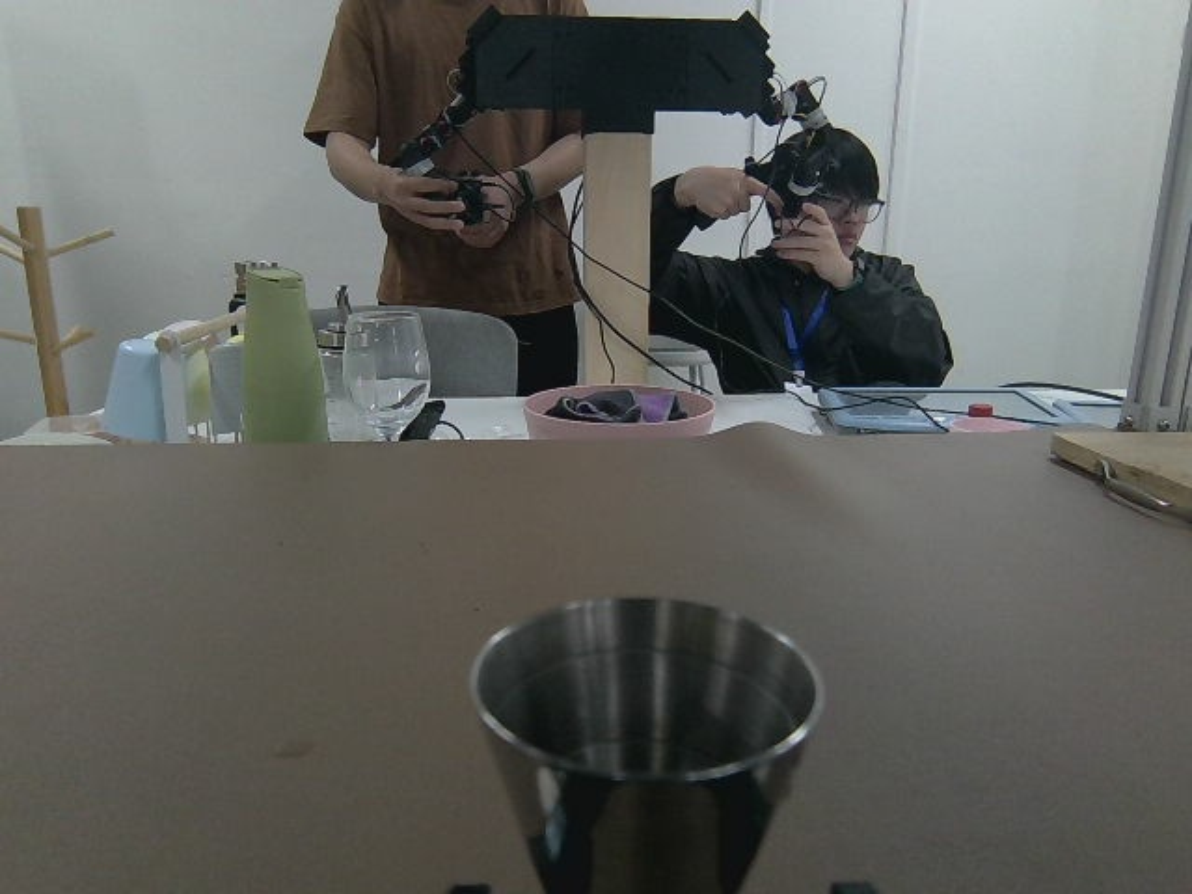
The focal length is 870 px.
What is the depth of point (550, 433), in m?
0.81
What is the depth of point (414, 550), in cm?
47.3
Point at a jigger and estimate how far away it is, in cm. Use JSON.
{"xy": [647, 721], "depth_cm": 14.2}
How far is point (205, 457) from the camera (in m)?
0.65
